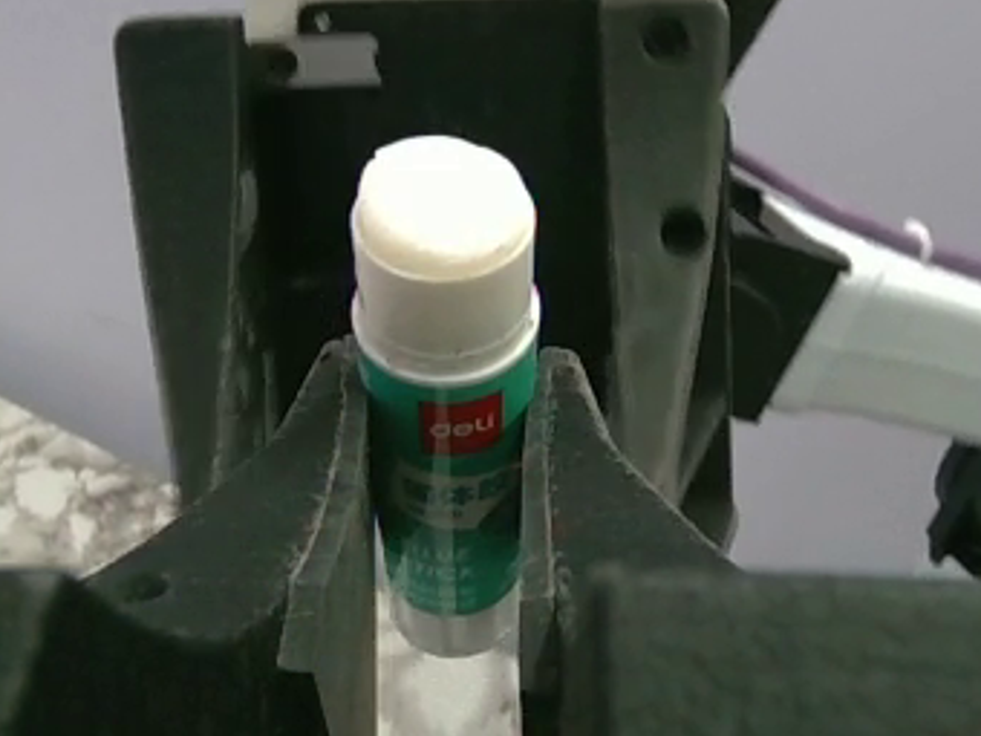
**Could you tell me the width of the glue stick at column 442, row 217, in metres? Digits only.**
0.018

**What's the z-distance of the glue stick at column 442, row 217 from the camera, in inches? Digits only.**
4.2

